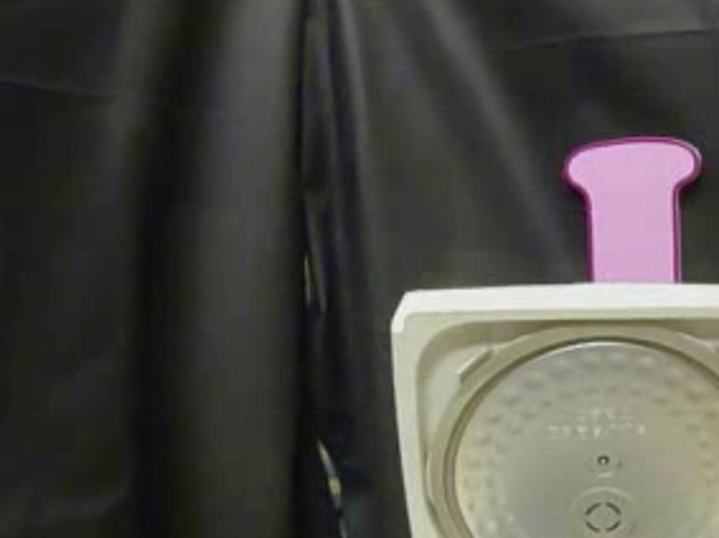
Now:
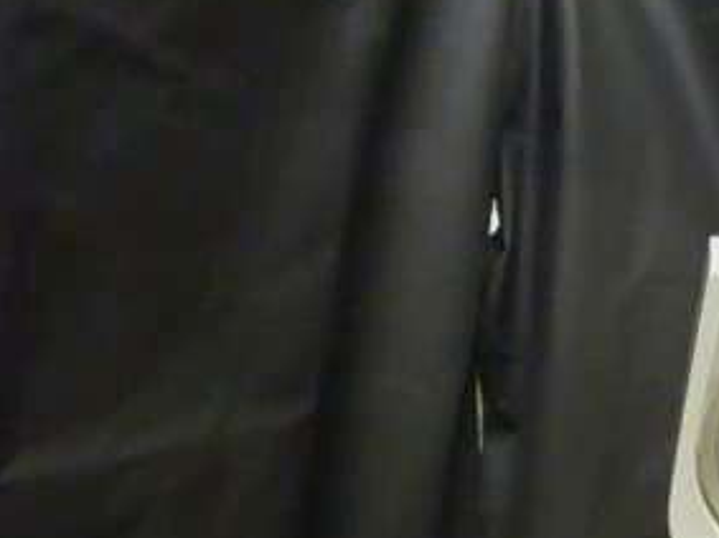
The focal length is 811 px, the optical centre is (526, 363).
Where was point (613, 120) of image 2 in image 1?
[411, 164]
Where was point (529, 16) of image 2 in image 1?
[319, 72]
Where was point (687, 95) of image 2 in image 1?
[491, 126]
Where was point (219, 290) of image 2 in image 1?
[5, 393]
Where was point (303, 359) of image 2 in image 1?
[108, 445]
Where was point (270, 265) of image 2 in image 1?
[55, 362]
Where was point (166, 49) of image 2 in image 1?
out of view
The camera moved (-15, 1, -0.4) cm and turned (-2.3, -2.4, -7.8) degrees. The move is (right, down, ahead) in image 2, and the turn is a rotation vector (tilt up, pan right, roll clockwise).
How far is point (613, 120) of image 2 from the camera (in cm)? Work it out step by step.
Match in image 1: (411, 164)
Lens distortion: too large to triangulate
Estimated depth ~ 85.8 cm
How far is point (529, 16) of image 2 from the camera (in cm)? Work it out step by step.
Match in image 1: (319, 72)
Lens distortion: too large to triangulate
Estimated depth ~ 85.0 cm
